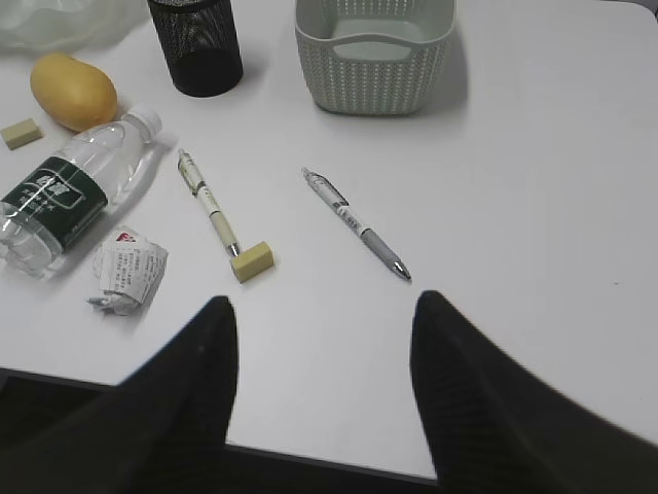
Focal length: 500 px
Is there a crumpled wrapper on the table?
Yes, there is a crumpled wrapper on the table.
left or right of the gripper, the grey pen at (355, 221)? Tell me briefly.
From what I can see, right.
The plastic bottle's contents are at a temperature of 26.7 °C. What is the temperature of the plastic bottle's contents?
The contents of the plastic bottle are at 26.7 °C.
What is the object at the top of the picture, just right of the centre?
It is a light grey-green basket with a woven-looking pattern.
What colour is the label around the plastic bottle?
Dark green
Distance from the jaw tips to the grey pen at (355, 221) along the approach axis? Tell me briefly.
28.2 cm forward.
